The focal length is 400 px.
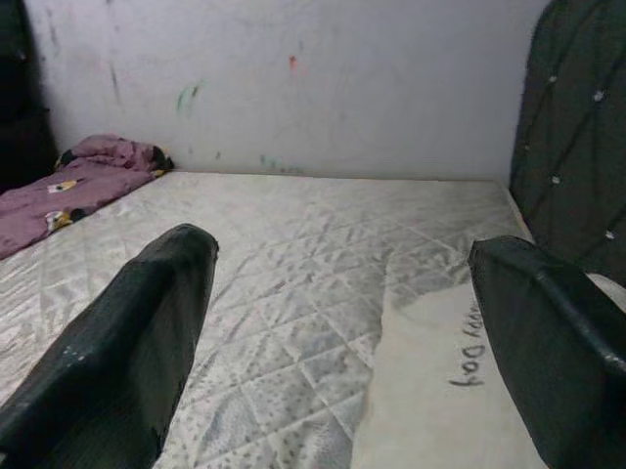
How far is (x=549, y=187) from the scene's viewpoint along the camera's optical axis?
84.4cm

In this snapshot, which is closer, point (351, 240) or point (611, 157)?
point (611, 157)

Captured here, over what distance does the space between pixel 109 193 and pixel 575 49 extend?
4.452ft

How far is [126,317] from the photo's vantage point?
6.1 centimetres

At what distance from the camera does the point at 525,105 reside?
1085 mm

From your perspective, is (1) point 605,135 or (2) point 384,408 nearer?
(2) point 384,408

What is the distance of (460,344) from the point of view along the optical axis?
441mm

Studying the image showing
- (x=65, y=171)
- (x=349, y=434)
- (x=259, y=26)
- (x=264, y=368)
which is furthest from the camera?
(x=65, y=171)

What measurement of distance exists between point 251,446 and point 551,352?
0.530 metres

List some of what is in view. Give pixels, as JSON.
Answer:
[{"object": "off-white wall", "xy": [324, 78]}]

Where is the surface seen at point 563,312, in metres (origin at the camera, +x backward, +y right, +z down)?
(-0.067, 0.042, 0.014)

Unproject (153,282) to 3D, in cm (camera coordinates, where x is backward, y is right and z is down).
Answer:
(-6.8, -2.8, 0.9)

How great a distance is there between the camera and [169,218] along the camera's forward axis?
3.906 ft

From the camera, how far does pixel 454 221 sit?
104.3cm

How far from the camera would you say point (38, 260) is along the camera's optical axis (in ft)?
3.315

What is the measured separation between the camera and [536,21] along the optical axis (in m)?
1.060

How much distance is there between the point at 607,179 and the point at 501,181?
26.99 inches

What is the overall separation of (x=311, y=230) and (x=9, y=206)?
3.381 feet
